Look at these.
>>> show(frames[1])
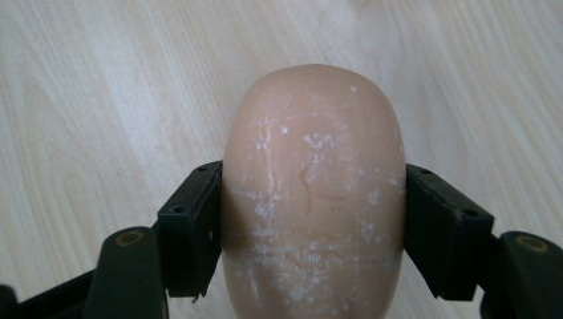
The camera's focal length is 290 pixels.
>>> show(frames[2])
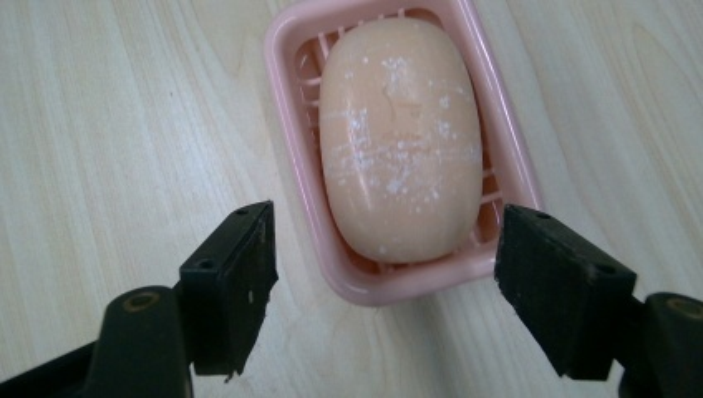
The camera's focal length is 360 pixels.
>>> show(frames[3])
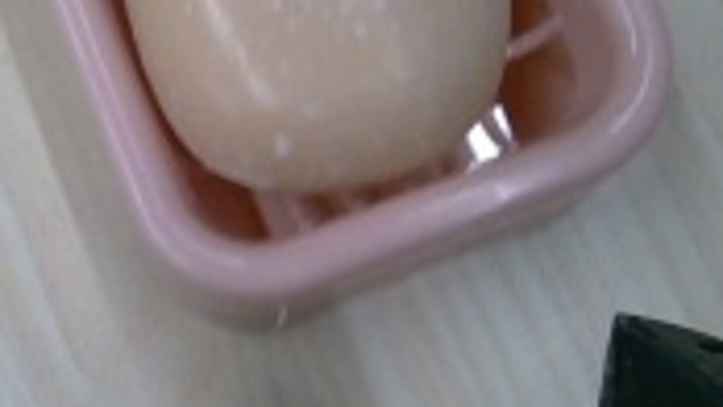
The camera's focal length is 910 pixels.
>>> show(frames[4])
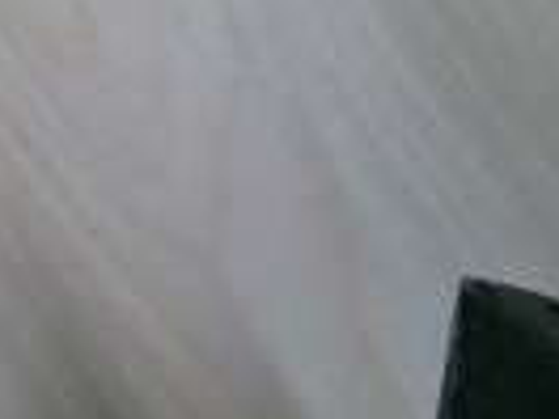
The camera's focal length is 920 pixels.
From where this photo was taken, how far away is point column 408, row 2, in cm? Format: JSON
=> {"value_cm": 16.2}
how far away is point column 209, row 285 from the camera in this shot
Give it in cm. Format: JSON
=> {"value_cm": 14.5}
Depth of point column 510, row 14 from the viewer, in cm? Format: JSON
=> {"value_cm": 16.4}
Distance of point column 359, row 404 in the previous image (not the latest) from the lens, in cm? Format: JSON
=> {"value_cm": 16.2}
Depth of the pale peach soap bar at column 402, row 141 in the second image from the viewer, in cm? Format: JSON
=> {"value_cm": 12.3}
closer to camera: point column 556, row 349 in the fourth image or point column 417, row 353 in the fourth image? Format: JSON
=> {"value": "point column 556, row 349 in the fourth image"}
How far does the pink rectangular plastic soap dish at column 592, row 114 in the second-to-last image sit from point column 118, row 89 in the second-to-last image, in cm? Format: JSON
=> {"value_cm": 7.2}
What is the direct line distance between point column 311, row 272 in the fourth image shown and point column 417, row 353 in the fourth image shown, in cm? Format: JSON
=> {"value_cm": 2.0}
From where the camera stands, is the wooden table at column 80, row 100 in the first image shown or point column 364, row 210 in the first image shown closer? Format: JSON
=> {"value": "point column 364, row 210 in the first image shown"}
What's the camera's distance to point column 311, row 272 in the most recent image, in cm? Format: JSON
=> {"value_cm": 14.8}
